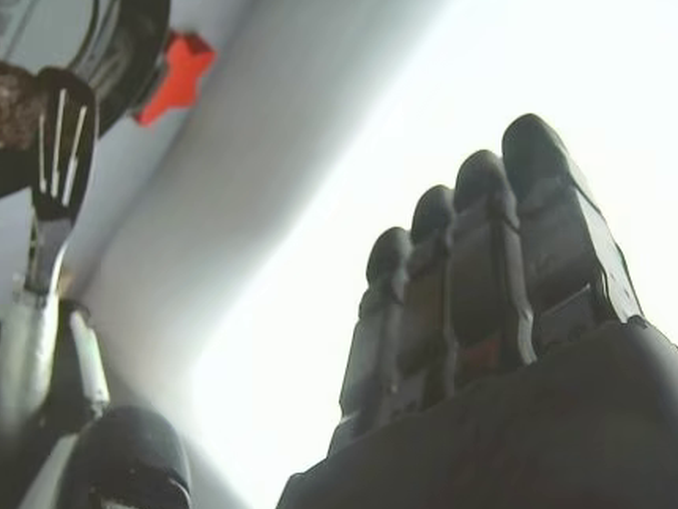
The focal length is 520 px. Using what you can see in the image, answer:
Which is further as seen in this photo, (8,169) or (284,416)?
(284,416)

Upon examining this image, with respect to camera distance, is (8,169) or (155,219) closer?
(8,169)

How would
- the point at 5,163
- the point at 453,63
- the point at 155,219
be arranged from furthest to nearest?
the point at 155,219 → the point at 453,63 → the point at 5,163

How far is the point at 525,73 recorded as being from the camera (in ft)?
1.090

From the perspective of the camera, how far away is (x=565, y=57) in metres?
0.323

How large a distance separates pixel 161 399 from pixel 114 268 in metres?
0.127

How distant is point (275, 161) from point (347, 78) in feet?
0.254

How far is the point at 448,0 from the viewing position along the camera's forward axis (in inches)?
13.19

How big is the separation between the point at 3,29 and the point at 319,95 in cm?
18.5

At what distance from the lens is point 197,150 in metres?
0.407

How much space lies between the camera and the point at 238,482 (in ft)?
1.598

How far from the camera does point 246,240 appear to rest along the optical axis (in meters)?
0.417

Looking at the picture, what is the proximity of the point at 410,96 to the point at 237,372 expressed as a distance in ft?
0.872

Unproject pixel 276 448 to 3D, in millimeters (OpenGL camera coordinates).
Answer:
(-58, -177, -463)

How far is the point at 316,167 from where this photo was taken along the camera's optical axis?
386 millimetres

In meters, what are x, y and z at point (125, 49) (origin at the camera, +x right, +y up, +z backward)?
(-0.104, 0.100, -0.283)

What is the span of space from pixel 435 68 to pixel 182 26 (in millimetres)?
152

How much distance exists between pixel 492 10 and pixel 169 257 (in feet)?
0.972

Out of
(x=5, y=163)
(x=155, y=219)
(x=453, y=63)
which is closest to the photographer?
(x=5, y=163)

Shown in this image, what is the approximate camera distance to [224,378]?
1.507ft

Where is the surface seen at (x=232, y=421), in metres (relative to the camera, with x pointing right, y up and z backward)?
(-0.098, -0.153, -0.469)

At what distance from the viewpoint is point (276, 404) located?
45.1 centimetres
